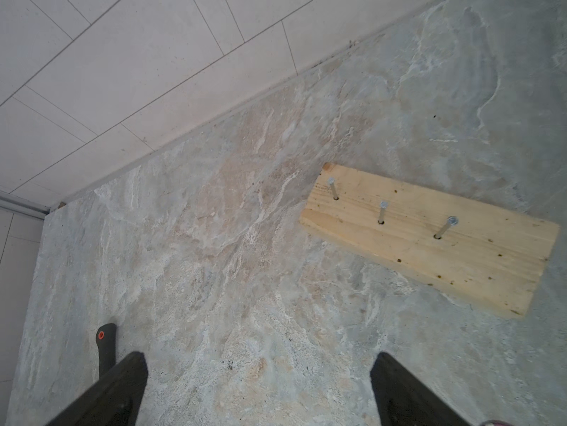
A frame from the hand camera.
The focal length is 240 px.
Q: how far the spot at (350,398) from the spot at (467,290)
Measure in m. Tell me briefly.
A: Roughly 0.150 m in a straight line.
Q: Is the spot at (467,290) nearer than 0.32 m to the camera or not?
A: Yes.
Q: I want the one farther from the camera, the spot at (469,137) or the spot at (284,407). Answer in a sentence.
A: The spot at (469,137) is further.
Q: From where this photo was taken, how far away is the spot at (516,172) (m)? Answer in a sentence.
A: The depth is 0.281 m.
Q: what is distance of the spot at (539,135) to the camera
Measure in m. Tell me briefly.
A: Approximately 0.285 m.
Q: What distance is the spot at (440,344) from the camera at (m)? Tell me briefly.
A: About 0.249 m.
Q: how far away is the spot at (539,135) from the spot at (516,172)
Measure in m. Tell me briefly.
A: Straight line: 0.043 m.
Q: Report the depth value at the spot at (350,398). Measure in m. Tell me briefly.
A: Looks like 0.250 m.
